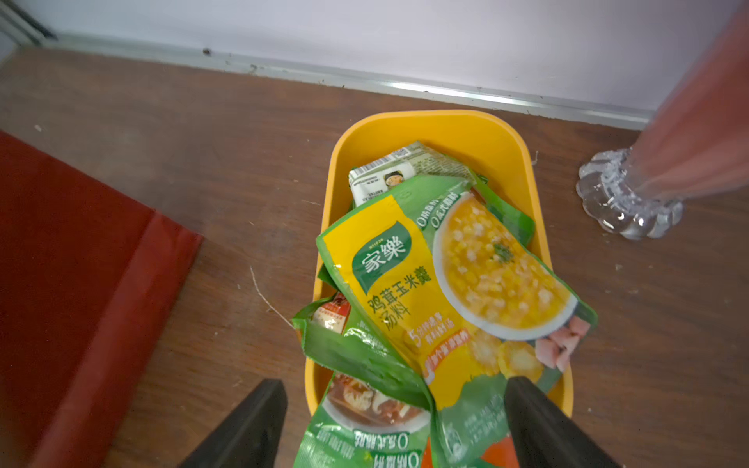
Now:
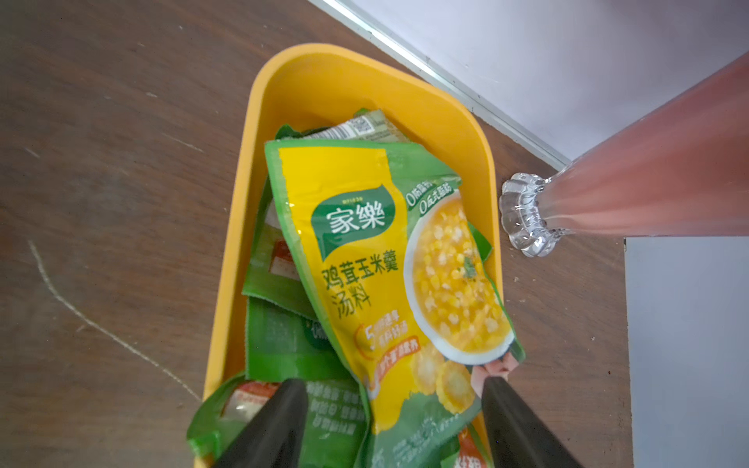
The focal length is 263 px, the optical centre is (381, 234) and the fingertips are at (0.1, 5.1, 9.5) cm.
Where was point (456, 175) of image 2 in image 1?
[465, 180]
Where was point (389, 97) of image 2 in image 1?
[425, 130]
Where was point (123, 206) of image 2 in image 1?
[284, 243]
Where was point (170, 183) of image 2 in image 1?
[304, 226]
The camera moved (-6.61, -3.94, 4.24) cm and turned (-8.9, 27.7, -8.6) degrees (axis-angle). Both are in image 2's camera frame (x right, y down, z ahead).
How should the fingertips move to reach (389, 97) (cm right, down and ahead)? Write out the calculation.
Match in image 1: (425, 130)
Lens distortion: small
Corrected for the turn = (425, 130) rotated by (8.9, -27.7, 8.6) degrees = (314, 74)
Parallax in x = 314 − 389 = -75 px
Pixels from centre = 314 − 381 = -67 px
Depth = (focal length × move right − pixels from centre × move ahead) / parallax = (263 × (-6.61) − (-67) × 4.24) / (-75) = (-1738.43 − (-284.08)) / (-75) = -1454.35 / (-75) = 19.4 cm
Right of the camera ≈ 0.5 cm
Down from the camera ≈ -9.5 cm
Offset = (right, down, depth) − fingertips = (0.5, -9.5, 19.4) − (0.1, 5.1, 9.5) = (0.4, -14.6, 9.9) cm
Would the fingertips close on that exact spot? no
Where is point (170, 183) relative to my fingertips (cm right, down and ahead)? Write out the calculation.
Match in image 1: (304, 226)
Lens distortion: small
Corrected for the turn = (304, 226) rotated by (8.9, -27.7, 8.6) degrees = (129, 146)
Parallax in x = 129 − 170 = -41 px
Pixels from centre = 129 − 381 = -252 px
Depth = (focal length × move right − pixels from centre × move ahead) / parallax = (263 × (-6.61) − (-252) × 4.24) / (-41) = (-1738.43 − (-1068.48)) / (-41) = -669.95 / (-41) = 16.3 cm
Right of the camera ≈ -13.2 cm
Down from the camera ≈ -2.9 cm
Offset = (right, down, depth) − fingertips = (-13.2, -2.9, 16.3) − (0.1, 5.1, 9.5) = (-13.3, -8.0, 6.8) cm
Would the fingertips close on that exact spot? no
